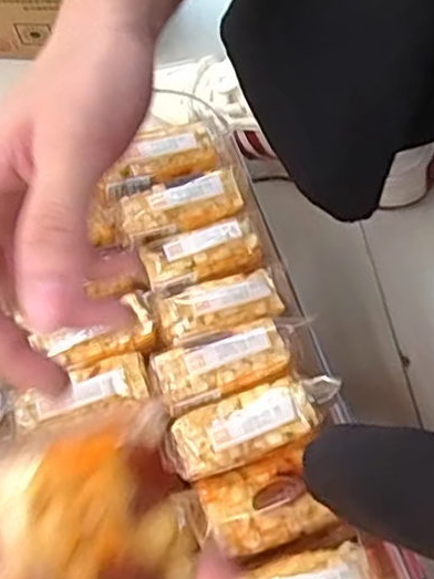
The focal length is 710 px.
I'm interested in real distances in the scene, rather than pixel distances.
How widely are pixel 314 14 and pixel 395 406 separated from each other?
30.8 centimetres

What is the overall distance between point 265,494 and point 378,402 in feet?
0.514

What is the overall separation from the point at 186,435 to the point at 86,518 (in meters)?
0.221

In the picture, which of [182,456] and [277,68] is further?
[182,456]

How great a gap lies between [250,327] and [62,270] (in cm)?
24.9

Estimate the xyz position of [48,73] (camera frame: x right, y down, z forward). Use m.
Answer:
(-0.054, -0.069, 0.217)

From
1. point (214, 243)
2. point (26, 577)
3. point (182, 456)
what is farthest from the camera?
point (214, 243)

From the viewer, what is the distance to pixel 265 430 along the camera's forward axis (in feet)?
1.348

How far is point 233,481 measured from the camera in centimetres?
41.4

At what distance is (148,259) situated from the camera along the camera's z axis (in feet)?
1.474

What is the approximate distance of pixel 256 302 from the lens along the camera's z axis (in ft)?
1.452

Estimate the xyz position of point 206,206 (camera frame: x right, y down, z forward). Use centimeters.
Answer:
(-0.7, -5.4, 45.3)

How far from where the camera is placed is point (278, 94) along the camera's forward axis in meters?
0.339

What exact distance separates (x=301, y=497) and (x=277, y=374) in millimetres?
64

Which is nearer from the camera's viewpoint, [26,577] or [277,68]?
[26,577]

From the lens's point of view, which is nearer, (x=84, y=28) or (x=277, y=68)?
(x=84, y=28)

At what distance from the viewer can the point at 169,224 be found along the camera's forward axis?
45.0 cm

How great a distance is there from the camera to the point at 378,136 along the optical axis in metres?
0.326

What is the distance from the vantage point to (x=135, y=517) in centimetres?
19.5

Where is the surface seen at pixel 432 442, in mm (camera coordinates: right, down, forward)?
(92, 63, 332)

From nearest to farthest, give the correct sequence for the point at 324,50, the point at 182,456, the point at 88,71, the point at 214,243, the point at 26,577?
1. the point at 26,577
2. the point at 88,71
3. the point at 324,50
4. the point at 182,456
5. the point at 214,243

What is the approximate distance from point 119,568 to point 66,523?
0.017 metres

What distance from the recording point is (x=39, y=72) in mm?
221
